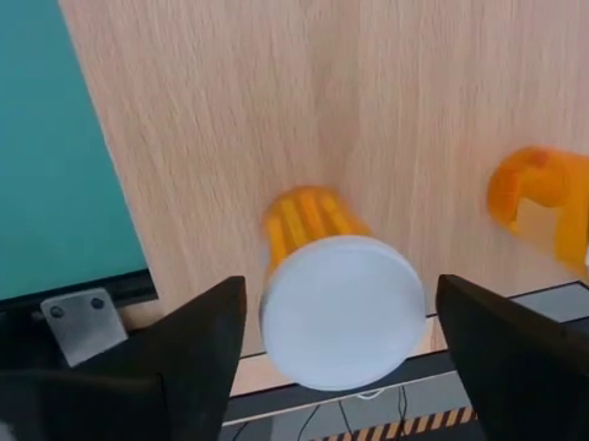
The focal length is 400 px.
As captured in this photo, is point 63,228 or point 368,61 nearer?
point 368,61

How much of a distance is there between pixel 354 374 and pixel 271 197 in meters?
0.074

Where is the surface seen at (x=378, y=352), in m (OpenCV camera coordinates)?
(0.022, 0.034, 0.102)

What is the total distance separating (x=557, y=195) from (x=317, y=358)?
9.8cm

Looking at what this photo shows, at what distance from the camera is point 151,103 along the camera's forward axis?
136mm

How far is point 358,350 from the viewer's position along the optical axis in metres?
0.101

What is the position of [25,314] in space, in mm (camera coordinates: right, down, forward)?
(-200, 70, 295)

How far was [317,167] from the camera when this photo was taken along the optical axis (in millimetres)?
151

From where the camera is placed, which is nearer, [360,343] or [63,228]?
[360,343]

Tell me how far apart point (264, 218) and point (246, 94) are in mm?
47

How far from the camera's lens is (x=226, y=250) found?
0.159 meters

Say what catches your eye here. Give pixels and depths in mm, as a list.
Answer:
- shelf (400,110): 147 mm

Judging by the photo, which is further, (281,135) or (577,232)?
(281,135)

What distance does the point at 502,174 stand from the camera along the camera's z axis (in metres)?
0.158

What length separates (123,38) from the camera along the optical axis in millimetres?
129

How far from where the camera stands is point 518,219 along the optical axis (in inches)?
5.97

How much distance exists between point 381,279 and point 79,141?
0.844 feet

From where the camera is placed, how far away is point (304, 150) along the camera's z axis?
0.148 m
